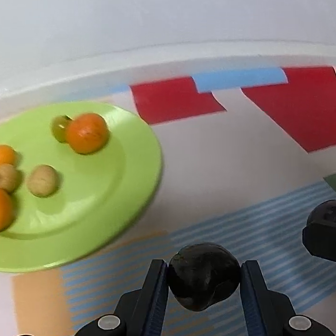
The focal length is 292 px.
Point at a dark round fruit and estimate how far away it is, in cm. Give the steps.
Position in the image: (204, 274)
Opposite edges: (171, 290), (236, 257)
Size in the image = √((236 - 171)² + (290 - 257)²) = 73 px
Real size ≈ 2.9 cm
Distance from the camera = focal length × real size / size in the image = 292 × 2.9 / 73 = 11.6 cm
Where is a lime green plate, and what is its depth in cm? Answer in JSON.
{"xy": [112, 204], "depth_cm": 21.9}
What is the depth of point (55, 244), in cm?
18.7
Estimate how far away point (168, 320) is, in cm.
17.2
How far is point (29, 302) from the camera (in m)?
0.166
